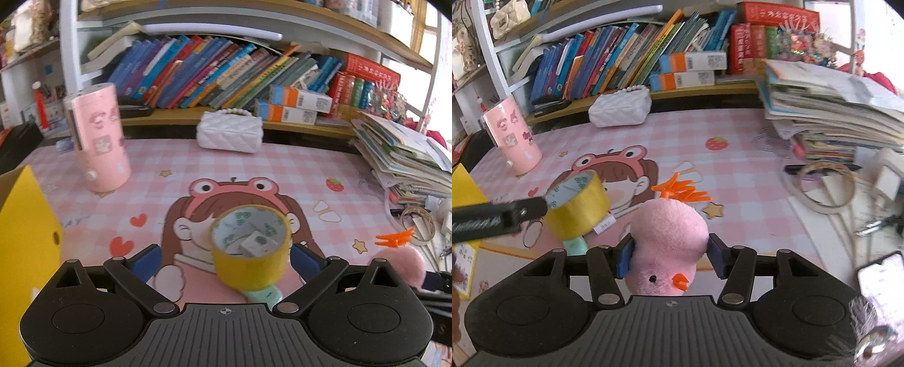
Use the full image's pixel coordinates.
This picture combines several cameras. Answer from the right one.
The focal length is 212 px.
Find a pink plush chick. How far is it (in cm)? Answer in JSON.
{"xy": [668, 237], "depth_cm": 11.3}
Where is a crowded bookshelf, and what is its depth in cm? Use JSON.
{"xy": [627, 56], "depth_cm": 45.4}
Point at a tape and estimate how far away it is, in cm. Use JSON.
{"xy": [579, 209], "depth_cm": 21.1}
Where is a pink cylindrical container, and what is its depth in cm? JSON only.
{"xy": [513, 138], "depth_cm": 32.5}
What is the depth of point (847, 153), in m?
0.247
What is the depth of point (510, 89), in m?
0.443
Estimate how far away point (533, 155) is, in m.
0.380
